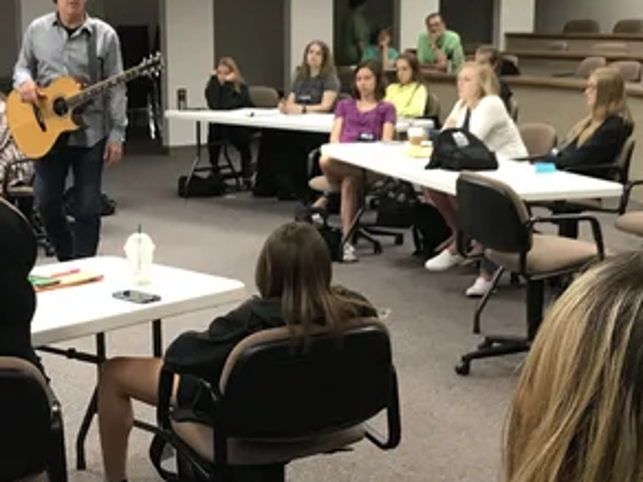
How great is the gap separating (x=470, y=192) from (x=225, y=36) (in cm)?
1070

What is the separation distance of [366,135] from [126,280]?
4.29 meters

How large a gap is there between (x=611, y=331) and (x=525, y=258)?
13.7 ft

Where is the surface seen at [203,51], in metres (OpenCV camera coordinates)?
(-1.25, -2.01, 13.49)

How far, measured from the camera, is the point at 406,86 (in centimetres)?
885

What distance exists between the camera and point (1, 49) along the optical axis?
565 inches

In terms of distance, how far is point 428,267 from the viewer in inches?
284

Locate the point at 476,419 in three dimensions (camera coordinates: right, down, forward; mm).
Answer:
(579, 669, 4792)

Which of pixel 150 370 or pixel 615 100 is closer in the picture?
pixel 150 370

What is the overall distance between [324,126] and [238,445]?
5650 millimetres

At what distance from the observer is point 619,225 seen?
6.31 metres

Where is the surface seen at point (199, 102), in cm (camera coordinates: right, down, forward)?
(-131, -148, 1360)

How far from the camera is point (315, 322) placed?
3127mm

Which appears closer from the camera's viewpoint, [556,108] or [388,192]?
[388,192]

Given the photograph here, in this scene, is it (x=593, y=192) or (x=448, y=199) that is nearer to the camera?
(x=593, y=192)

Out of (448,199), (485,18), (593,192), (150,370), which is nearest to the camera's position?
(150,370)

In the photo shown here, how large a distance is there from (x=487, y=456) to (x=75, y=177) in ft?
9.71

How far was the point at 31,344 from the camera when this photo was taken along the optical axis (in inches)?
122

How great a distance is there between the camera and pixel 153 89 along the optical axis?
1350 cm

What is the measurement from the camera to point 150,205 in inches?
370

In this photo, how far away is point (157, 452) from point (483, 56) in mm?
4193

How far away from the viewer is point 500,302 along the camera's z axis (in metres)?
6.55

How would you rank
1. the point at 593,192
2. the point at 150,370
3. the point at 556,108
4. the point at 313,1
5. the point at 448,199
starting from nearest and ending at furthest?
the point at 150,370 → the point at 593,192 → the point at 448,199 → the point at 556,108 → the point at 313,1
